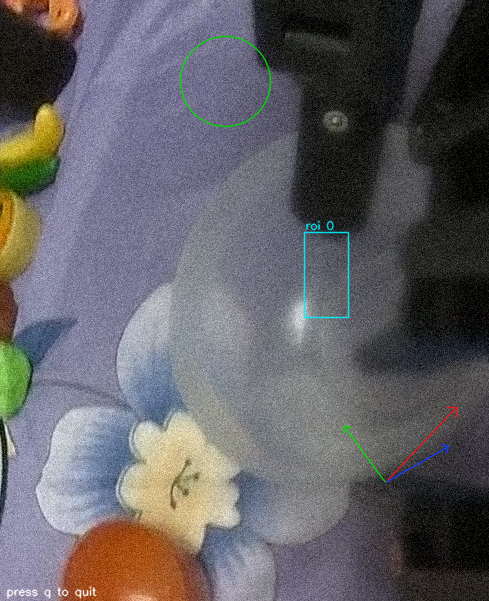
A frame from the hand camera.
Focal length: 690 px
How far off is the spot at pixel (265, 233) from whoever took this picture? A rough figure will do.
Approx. 0.18 metres

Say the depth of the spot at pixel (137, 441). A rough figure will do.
Approx. 0.30 metres

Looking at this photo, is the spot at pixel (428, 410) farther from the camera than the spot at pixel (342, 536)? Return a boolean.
False

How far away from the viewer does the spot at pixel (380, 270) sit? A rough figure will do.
Approx. 0.17 metres

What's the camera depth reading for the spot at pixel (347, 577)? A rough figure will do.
Approx. 0.22 metres

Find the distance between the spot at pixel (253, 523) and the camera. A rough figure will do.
Approx. 0.25 metres

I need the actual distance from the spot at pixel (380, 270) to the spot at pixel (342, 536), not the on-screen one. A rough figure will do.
Approx. 0.11 metres

